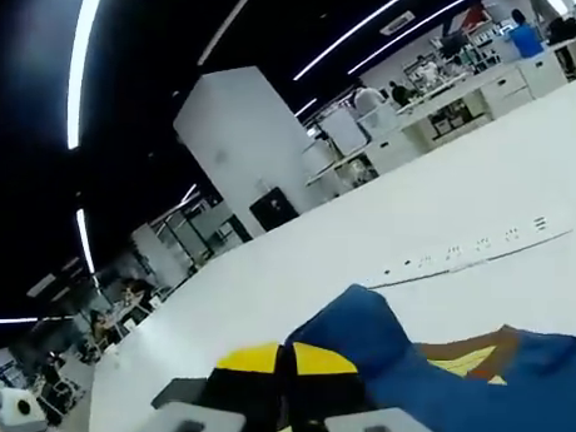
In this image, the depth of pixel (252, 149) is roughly 9 ft.
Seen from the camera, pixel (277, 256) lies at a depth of 3 ft.
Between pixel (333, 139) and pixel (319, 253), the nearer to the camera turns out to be pixel (319, 253).
